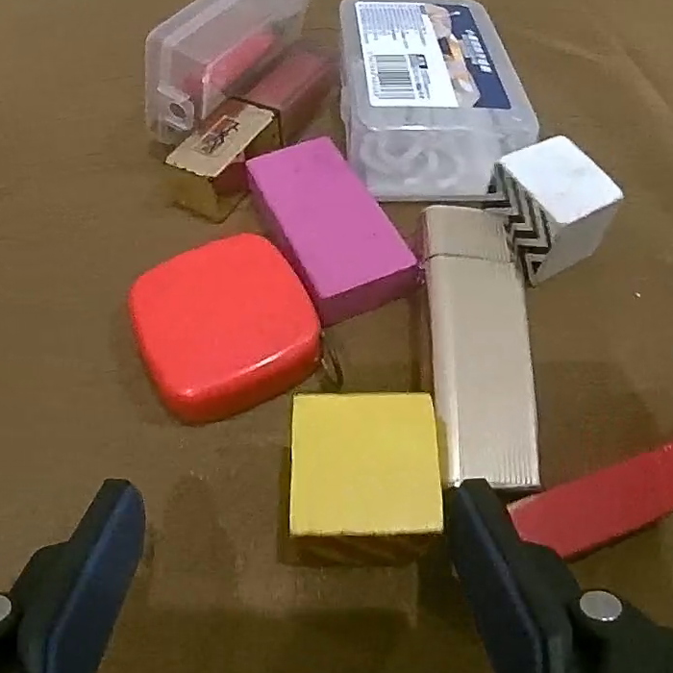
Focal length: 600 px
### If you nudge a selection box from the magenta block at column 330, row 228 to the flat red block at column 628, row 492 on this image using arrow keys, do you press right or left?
right

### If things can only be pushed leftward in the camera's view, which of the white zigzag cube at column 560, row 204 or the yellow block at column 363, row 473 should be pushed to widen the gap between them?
the yellow block

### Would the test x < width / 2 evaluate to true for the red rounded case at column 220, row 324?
yes

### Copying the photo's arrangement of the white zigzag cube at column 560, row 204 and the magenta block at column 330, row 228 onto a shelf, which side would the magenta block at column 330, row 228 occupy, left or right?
left

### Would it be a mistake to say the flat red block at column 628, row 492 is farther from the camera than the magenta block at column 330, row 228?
yes

